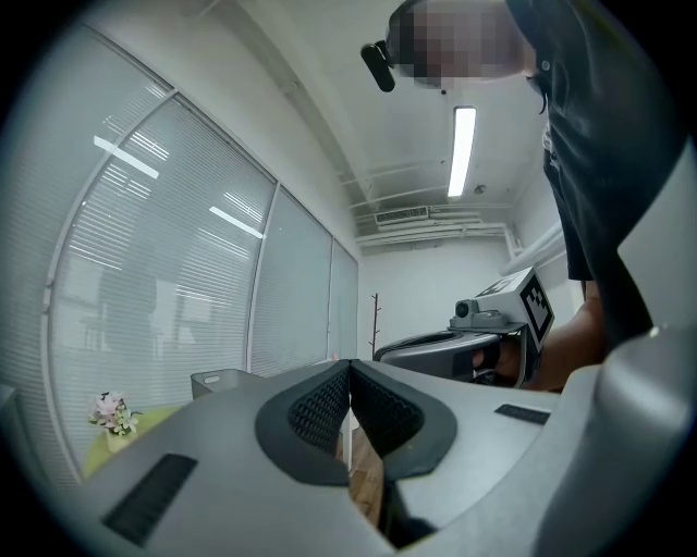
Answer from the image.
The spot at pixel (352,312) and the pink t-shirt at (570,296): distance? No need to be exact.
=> This photo doesn't show any pink t-shirt.
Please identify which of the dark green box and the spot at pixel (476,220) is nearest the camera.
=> There isn't a dark green box in this view.
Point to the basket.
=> (224,384)
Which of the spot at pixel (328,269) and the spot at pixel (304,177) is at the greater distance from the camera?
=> The farther one is the spot at pixel (328,269).
